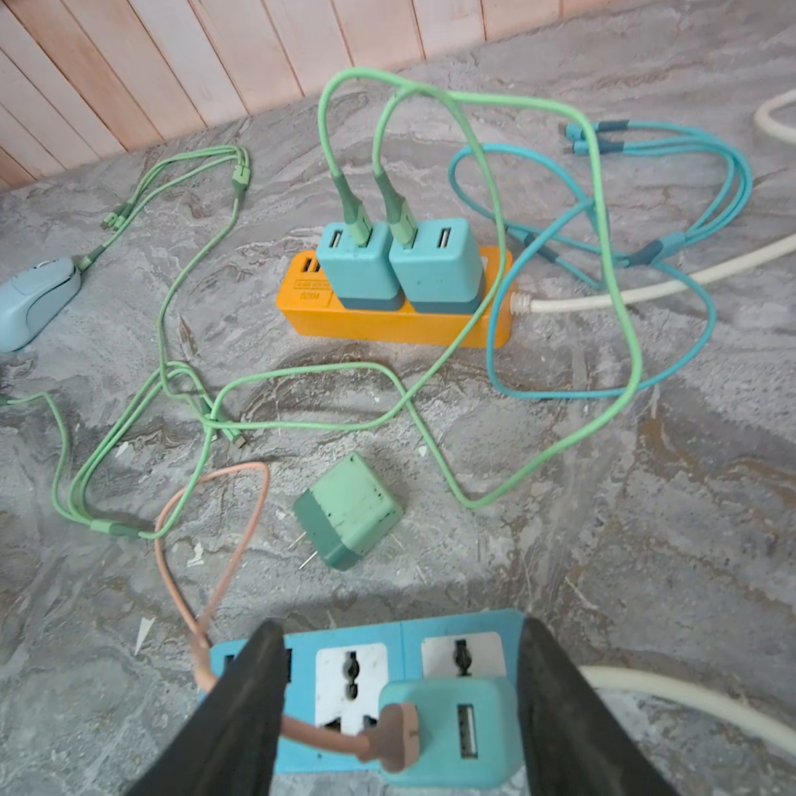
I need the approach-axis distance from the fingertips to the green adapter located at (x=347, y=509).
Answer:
Something like 120 millimetres.
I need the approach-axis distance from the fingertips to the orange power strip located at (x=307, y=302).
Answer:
Something like 233 millimetres.
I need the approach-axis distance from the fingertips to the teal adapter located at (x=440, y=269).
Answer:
Something like 164 millimetres.
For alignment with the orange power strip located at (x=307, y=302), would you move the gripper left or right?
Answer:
Left, as far as I can tell.
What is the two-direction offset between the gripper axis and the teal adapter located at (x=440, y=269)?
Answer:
The in-plane displacement from the gripper axis to the teal adapter located at (x=440, y=269) amounts to 16 millimetres right and 39 millimetres up.
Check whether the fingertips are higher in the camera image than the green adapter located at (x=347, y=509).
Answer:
No.
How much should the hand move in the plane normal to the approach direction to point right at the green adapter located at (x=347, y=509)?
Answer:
The gripper should go 31 millimetres left and 67 millimetres down.
